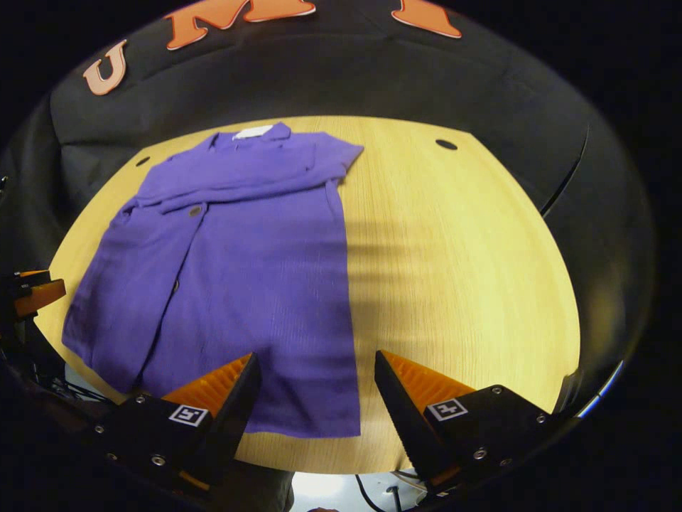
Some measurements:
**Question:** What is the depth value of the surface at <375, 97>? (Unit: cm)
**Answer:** approx. 43.9 centimeters

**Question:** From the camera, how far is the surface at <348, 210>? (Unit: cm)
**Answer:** approx. 28.0 centimeters

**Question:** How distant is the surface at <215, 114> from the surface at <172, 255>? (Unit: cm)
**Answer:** approx. 53.6 centimeters

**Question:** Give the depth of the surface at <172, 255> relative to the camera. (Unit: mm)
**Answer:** approx. 212 millimeters

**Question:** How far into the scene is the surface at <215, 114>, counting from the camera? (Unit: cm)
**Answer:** approx. 45.1 centimeters

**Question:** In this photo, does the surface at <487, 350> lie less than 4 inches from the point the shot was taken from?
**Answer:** no

